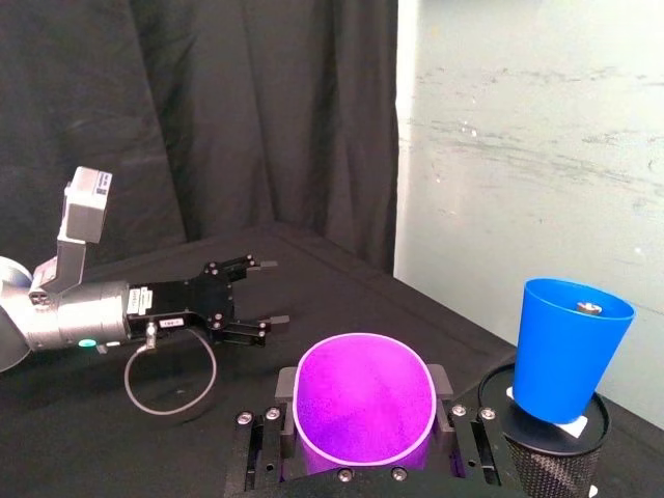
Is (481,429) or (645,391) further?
(645,391)

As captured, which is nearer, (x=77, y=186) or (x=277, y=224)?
(x=77, y=186)

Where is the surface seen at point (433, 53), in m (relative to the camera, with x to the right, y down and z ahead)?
(0.208, -0.401, 0.828)

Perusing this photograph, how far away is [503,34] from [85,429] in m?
0.827

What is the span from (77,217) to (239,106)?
55.9 cm

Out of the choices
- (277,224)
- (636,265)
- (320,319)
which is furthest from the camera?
(277,224)

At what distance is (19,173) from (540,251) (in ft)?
2.966

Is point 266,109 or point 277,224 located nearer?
point 266,109

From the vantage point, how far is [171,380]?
1.521 ft

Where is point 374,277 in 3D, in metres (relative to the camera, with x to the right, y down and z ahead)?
(0.070, 0.045, 0.668)

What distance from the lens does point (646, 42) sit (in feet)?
1.777

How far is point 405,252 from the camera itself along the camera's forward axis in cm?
107.5

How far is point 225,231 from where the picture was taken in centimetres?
87.9

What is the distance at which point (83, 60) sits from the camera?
64.1 cm

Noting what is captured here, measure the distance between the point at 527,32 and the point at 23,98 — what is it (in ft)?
2.642

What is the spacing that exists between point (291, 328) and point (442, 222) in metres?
0.524

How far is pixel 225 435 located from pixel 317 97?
680 mm

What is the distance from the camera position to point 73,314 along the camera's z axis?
0.358m

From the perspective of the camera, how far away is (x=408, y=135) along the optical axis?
945 millimetres

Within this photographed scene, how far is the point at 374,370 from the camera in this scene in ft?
0.539

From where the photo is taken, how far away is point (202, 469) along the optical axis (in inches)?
14.17

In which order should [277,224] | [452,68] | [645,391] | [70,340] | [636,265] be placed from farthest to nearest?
[277,224]
[452,68]
[645,391]
[636,265]
[70,340]

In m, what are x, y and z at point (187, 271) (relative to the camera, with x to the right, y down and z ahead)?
(-0.254, 0.038, 0.722)
